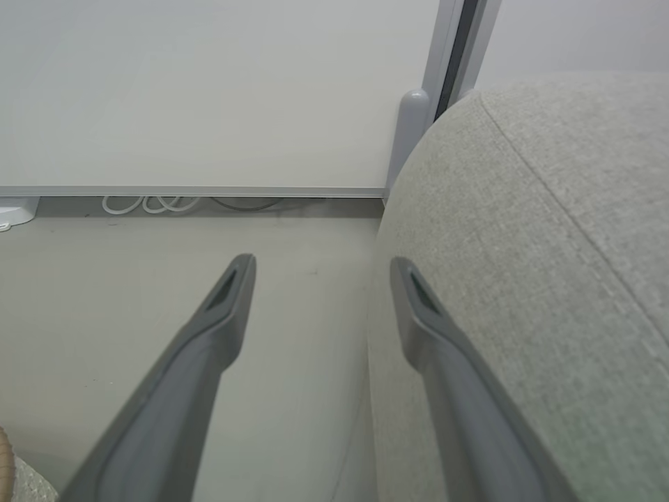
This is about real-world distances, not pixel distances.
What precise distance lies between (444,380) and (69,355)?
1.647ft

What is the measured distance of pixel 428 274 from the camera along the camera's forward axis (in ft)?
0.564

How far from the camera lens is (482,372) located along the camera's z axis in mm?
69

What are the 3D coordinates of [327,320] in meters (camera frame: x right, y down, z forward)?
(-0.010, 0.095, 0.474)

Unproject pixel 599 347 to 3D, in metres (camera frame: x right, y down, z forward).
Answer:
(0.071, 0.026, 0.091)

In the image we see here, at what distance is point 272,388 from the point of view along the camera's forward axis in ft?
1.313

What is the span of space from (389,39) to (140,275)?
48.1 cm

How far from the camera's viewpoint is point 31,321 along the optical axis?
440mm

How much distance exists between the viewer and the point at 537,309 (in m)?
0.110

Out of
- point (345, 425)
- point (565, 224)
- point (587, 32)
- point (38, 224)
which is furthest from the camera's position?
point (38, 224)

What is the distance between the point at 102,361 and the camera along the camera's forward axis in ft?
1.341

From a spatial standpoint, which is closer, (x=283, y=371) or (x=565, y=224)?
(x=565, y=224)

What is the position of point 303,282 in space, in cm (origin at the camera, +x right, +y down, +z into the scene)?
(-4.8, 4.7, 52.3)

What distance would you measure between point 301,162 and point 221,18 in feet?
0.693

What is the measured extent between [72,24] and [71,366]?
411 millimetres

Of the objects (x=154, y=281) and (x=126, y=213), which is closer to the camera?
(x=154, y=281)

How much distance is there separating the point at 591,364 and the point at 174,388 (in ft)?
0.336

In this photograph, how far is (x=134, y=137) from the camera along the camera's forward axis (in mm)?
482

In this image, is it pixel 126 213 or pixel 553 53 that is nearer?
pixel 553 53

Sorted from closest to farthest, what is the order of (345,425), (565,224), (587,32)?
(565,224) < (345,425) < (587,32)

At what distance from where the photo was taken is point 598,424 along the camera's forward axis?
0.083 meters

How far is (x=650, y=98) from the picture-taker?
0.512 feet

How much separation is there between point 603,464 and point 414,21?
465 mm
